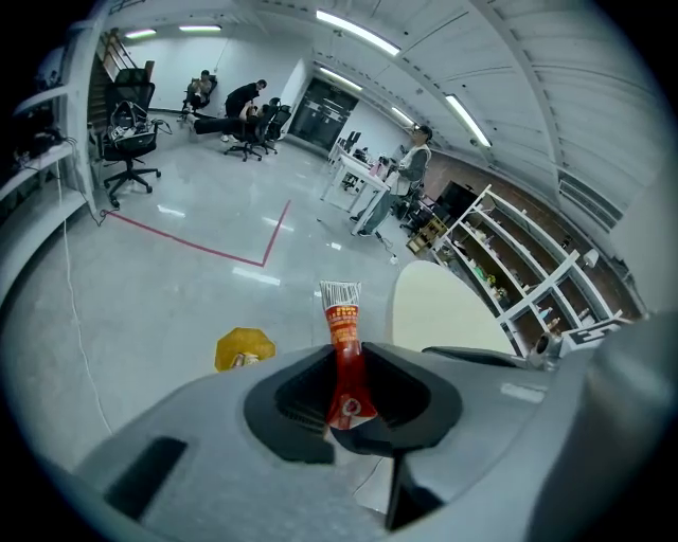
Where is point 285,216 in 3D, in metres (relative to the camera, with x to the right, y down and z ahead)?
(-0.647, -0.566, 1.652)

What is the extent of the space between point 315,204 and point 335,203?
0.53m

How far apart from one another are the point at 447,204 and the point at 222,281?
14.416 feet

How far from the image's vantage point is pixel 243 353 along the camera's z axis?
64.9cm

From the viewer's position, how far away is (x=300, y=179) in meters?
2.67

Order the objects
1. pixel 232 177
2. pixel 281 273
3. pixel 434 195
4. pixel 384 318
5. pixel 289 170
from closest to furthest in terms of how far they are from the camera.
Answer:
pixel 281 273, pixel 384 318, pixel 232 177, pixel 289 170, pixel 434 195

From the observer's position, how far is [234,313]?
0.78 metres

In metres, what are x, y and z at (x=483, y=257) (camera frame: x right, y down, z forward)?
(2.834, -0.210, 2.671)

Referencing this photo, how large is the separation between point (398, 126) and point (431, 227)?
368.7 centimetres

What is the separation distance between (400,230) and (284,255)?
10.085 ft

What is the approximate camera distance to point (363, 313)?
4.191 feet

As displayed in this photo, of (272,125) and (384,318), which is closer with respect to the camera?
(384,318)

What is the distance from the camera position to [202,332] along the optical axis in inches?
24.57

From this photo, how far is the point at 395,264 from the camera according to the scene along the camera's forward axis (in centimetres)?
219.1

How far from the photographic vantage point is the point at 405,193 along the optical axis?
191.0 centimetres

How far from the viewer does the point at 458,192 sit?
3.15m

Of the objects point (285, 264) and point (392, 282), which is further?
point (392, 282)

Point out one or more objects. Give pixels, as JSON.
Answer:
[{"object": "red sachet", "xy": [344, 348]}]
